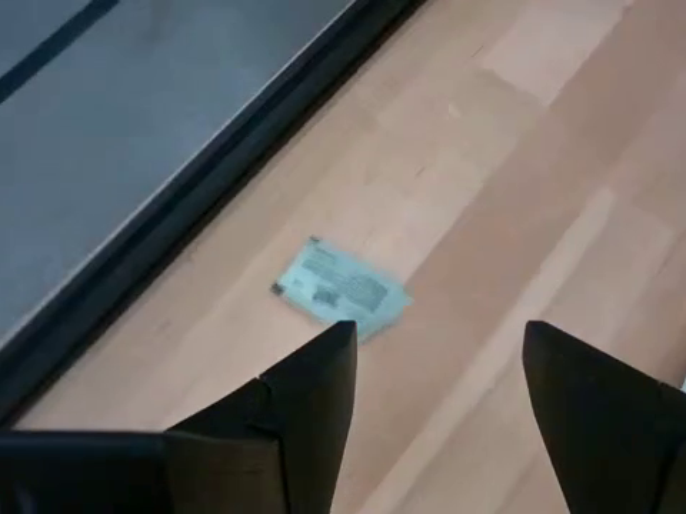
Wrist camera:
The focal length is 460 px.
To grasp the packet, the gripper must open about 3.5 cm.
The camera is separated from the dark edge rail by 21.6 cm.
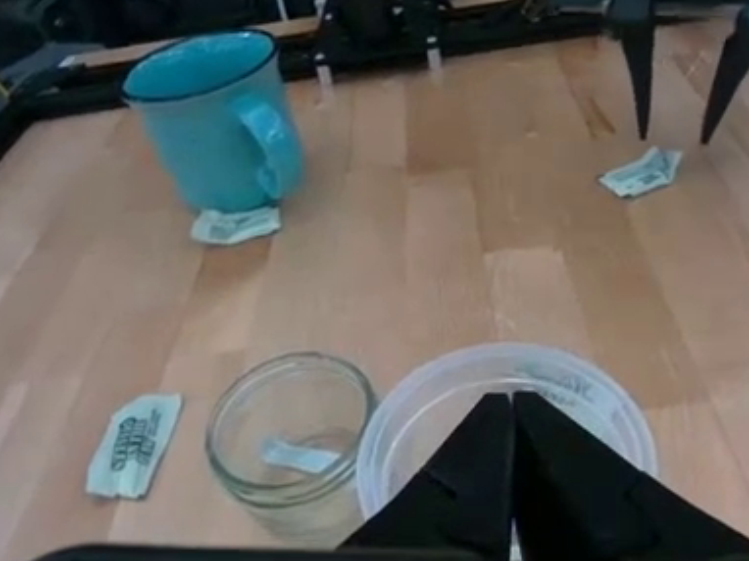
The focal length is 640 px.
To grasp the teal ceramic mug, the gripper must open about 9.1 cm.
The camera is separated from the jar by 29.2 cm.
